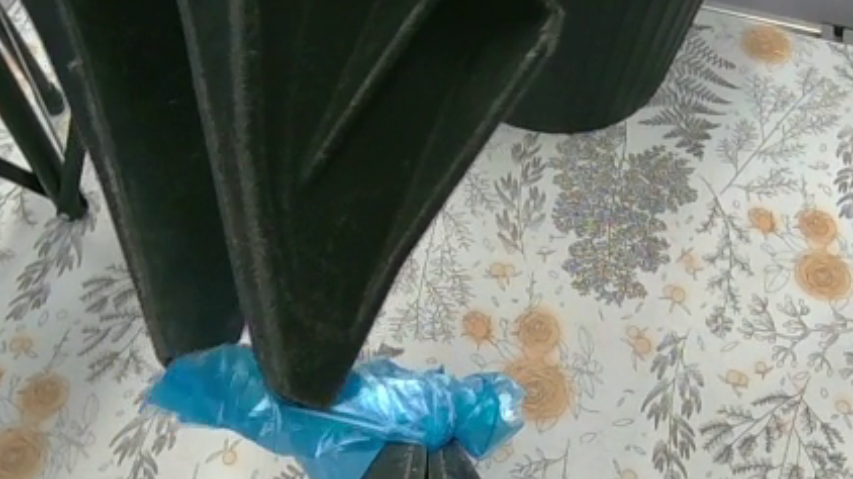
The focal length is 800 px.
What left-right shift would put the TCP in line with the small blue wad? Left 0.6 centimetres.
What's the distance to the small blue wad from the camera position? 13.8 centimetres.
